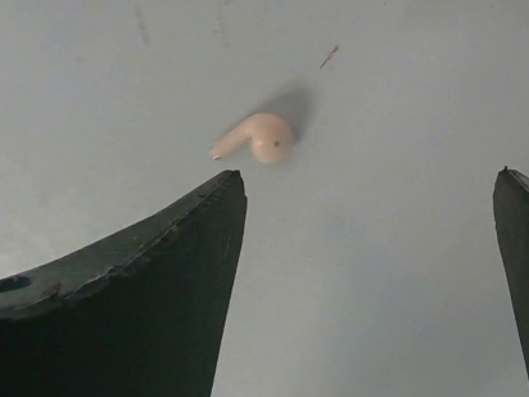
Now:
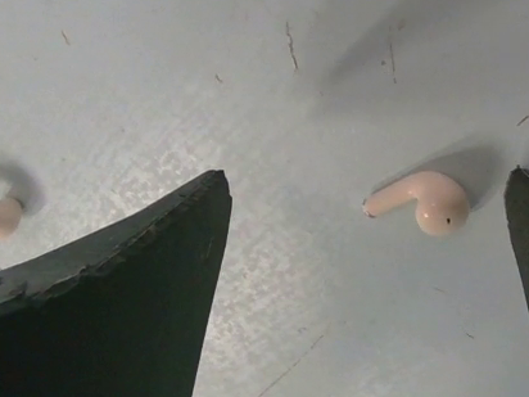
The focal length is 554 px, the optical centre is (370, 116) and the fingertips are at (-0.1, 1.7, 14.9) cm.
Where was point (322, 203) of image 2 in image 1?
[176, 156]
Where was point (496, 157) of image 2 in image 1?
[310, 95]
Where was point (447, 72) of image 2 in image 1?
[265, 33]
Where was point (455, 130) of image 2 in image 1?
[276, 78]
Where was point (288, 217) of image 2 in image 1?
[146, 176]
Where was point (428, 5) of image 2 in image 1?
out of view
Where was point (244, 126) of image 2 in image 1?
[103, 99]
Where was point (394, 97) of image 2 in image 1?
[227, 57]
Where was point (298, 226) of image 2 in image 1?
[155, 183]
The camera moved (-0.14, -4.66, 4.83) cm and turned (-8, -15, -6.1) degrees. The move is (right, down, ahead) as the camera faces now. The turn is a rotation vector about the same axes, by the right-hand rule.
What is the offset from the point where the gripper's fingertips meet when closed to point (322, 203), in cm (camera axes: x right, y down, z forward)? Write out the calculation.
Same point in image 1: (176, 156)
Lens distortion: small
With the camera's turn undone = (176, 156) rotated by (8, 15, 6.1) degrees = (329, 66)
Parallax in y = 66 - 203 = -137 px
Pixels from centre = 66 - 116 = -50 px
Depth = (focal length × move down - pixels from centre × move ahead) / parallax = (554 × (-4.66) - (-50) × 4.83) / (-137) = (-2581.64 - (-241.5)) / (-137) = -2340.14 / (-137) = 17.1 cm
Right of the camera = (x - centre x) × depth / focal length = (322 - 370) × 17.1 / 554 = -1.5 cm
Down from the camera = (y - centre y) × depth / focal length = (203 - 116) × 17.1 / 554 = 2.7 cm
From the fingertips = (right, down, depth) - fingertips = (-1.5, 2.7, 17.1) - (-0.1, 1.7, 14.9) = (-1.4, 1.0, 2.2) cm
Between the fingers? no
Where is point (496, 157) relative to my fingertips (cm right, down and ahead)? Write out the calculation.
Same point in image 1: (310, 95)
Lens distortion: small
With the camera's turn undone = (310, 95) rotated by (8, 15, 6.1) degrees = (463, 17)
Parallax in y = 17 - 157 = -140 px
Pixels from centre = 17 - 116 = -99 px
Depth = (focal length × move down - pixels from centre × move ahead) / parallax = (554 × (-4.66) - (-99) × 4.83) / (-140) = (-2581.64 - (-478.17)) / (-140) = -2103.47 / (-140) = 15.0 cm
Right of the camera = (x - centre x) × depth / focal length = (496 - 370) × 15.0 / 554 = 3.4 cm
Down from the camera = (y - centre y) × depth / focal length = (157 - 116) × 15.0 / 554 = 1.1 cm
From the fingertips = (right, down, depth) - fingertips = (3.4, 1.1, 15.0) - (-0.1, 1.7, 14.9) = (3.5, -0.6, 0.1) cm
Between the fingers? maybe
